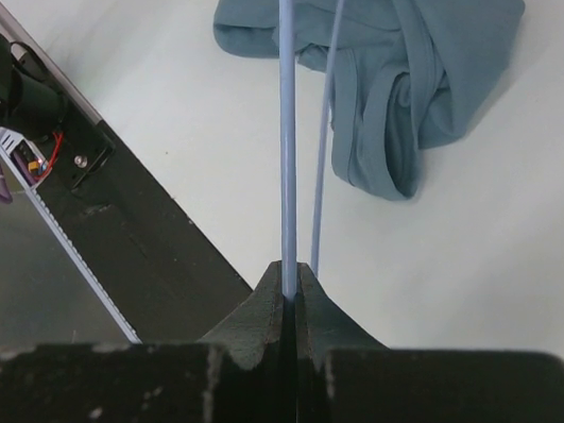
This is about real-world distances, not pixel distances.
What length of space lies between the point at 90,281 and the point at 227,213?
0.565 feet

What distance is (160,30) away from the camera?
480 mm

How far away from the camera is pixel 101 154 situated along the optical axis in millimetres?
465

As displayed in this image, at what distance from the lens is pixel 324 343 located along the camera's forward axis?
0.248 feet

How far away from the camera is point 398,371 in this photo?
3.2cm

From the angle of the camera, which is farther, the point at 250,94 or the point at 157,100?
the point at 157,100

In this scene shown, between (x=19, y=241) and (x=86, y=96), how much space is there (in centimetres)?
18.9

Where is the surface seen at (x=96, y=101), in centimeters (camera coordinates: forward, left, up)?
(49.4, 21.8, 12.9)

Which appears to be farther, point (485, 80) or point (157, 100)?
point (157, 100)

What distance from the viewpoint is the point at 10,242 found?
499 mm

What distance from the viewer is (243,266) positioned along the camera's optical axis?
395 millimetres

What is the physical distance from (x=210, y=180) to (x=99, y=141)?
0.15 metres

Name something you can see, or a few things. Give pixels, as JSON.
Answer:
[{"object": "light-blue wire hanger", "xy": [287, 122]}]

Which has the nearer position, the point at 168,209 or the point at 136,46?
the point at 168,209

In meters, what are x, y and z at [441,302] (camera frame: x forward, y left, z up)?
(0.331, -0.130, -0.074)

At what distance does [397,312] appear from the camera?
34.2cm

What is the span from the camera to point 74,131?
48.4 cm

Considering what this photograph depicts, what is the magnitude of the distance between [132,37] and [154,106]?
99 millimetres
